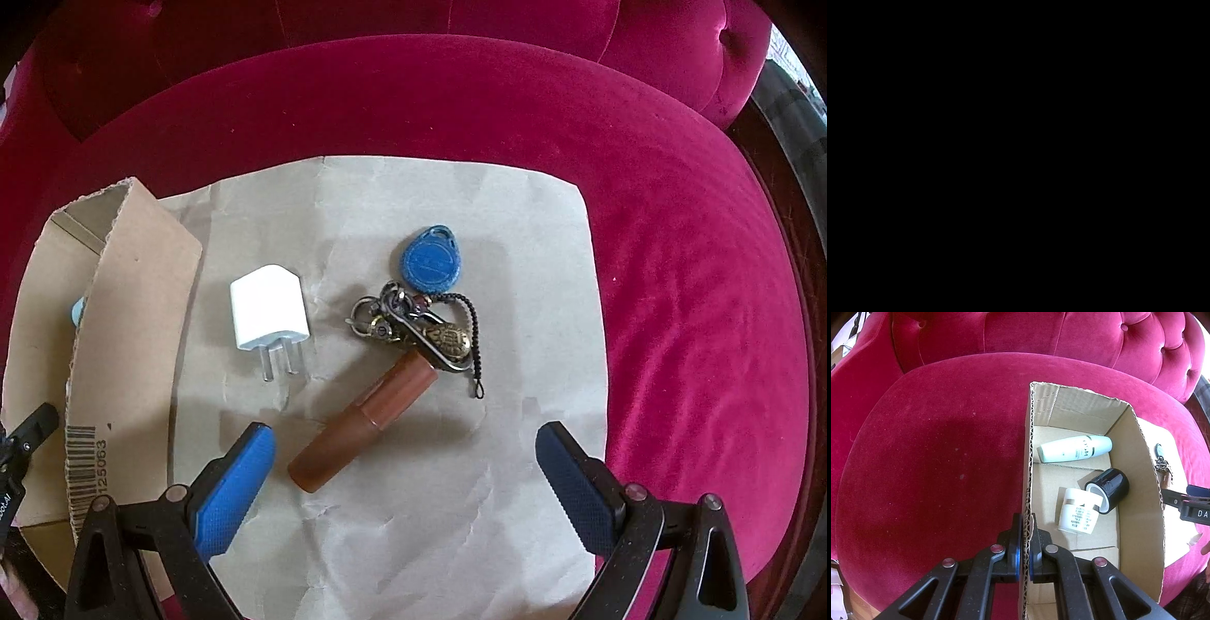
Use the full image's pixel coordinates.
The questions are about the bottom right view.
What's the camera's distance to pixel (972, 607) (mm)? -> 38
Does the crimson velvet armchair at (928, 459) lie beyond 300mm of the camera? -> No.
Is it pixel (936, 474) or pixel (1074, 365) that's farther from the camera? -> pixel (1074, 365)
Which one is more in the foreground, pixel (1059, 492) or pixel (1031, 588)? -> pixel (1031, 588)
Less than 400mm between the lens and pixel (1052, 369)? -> Yes.
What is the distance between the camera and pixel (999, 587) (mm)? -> 118
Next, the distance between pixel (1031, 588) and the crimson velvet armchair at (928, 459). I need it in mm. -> 186
